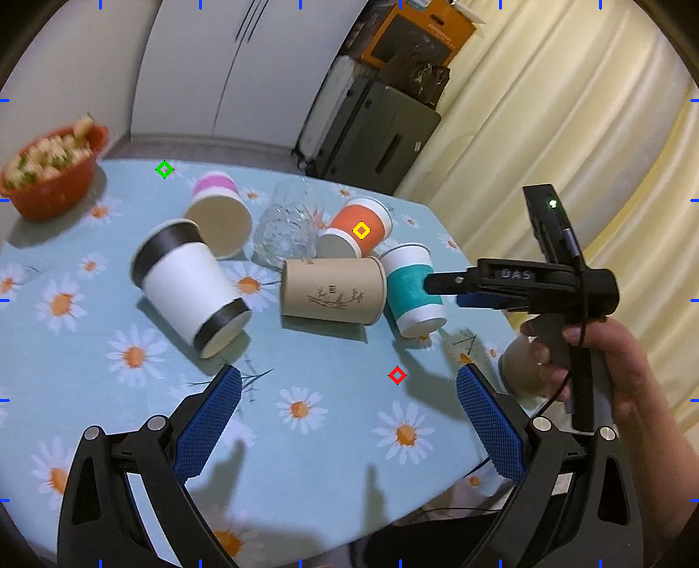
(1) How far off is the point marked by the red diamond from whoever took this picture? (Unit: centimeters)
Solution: That's 26.8 centimeters.
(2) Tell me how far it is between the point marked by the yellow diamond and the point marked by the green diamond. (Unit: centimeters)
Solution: It's about 31.5 centimeters.
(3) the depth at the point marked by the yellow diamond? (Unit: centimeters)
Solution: Roughly 30.5 centimeters.
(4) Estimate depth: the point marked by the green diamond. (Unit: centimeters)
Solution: Looks like 30.5 centimeters.
